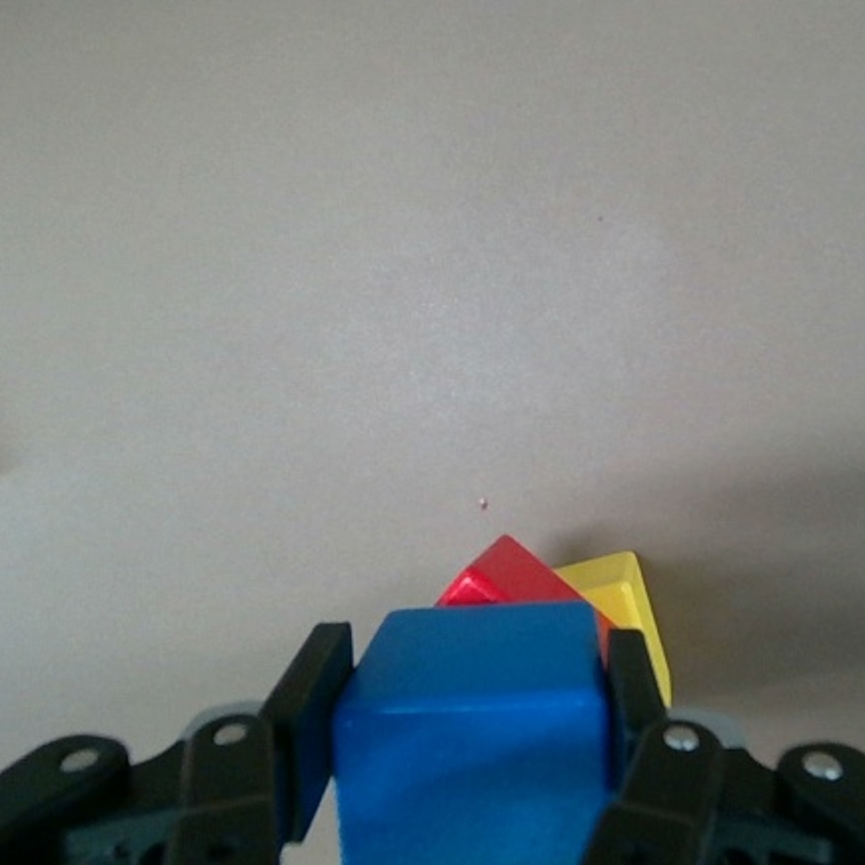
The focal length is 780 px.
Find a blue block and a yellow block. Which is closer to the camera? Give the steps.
Blue block: pixel (474, 710), depth ≈ 12.8 cm
Yellow block: pixel (612, 584), depth ≈ 24.5 cm
Depths: 12.8 < 24.5
Closer to the camera: blue block
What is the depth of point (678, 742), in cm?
11.3
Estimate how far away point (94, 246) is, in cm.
31.9
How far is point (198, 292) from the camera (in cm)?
31.2
